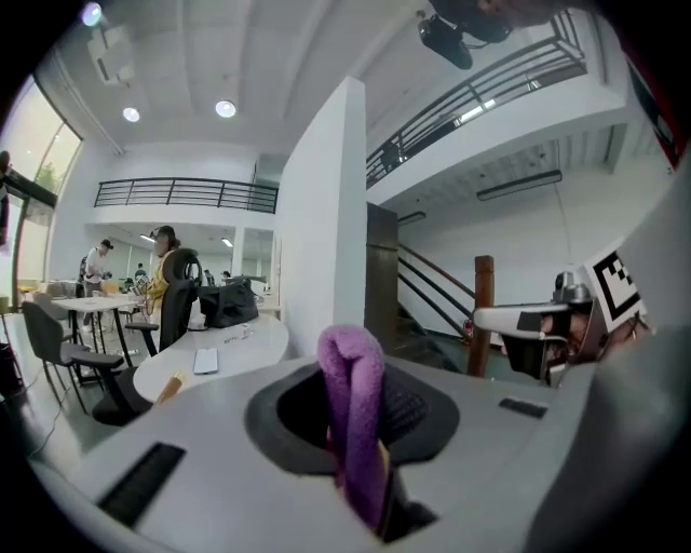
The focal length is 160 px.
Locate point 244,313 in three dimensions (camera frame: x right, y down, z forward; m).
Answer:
(-0.596, 0.225, 0.851)

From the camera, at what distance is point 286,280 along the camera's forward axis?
1.234m

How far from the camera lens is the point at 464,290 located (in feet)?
4.517

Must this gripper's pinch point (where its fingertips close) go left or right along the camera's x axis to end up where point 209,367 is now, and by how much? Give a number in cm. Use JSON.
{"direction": "left", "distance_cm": 39.5}

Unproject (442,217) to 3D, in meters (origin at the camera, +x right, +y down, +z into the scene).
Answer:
(1.817, -1.099, 2.742)

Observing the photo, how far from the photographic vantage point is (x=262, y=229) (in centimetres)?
382.7

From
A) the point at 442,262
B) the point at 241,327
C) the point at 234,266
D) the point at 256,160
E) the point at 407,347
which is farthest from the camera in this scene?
the point at 256,160

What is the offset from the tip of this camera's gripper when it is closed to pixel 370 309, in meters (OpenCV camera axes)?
(0.067, 0.051, 0.380)

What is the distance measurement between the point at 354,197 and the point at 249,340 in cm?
69.8

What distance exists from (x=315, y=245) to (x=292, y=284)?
0.492 m

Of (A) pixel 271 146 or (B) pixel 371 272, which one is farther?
(A) pixel 271 146

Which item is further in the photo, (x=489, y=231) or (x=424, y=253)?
(x=424, y=253)

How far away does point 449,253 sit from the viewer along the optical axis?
2.629 meters

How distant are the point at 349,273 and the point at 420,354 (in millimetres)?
1520

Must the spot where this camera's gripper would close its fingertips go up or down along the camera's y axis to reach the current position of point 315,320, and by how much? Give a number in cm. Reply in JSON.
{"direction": "down", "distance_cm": 10.5}

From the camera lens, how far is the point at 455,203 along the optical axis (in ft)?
8.170

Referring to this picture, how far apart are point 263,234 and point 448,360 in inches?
185.22

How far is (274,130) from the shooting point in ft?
12.373

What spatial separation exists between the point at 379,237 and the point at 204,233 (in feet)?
16.668

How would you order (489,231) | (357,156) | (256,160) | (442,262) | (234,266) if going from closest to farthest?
1. (357,156)
2. (489,231)
3. (442,262)
4. (234,266)
5. (256,160)

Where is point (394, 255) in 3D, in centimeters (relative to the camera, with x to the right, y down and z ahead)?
(16.4, -6.8, 53.8)

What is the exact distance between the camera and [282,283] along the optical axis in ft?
4.817

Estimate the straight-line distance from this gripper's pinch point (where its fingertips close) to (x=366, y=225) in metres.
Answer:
0.434

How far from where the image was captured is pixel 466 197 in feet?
7.415

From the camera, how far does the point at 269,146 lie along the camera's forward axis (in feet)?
12.772

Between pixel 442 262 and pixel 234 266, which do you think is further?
pixel 234 266

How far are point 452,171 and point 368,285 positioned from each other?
6.341 feet
